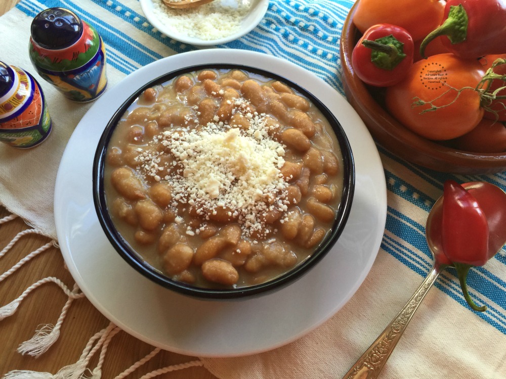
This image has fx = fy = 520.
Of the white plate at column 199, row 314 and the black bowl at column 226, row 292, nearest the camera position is the black bowl.
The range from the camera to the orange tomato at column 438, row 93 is 13.2 inches.
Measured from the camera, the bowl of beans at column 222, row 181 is 11.7 inches away.
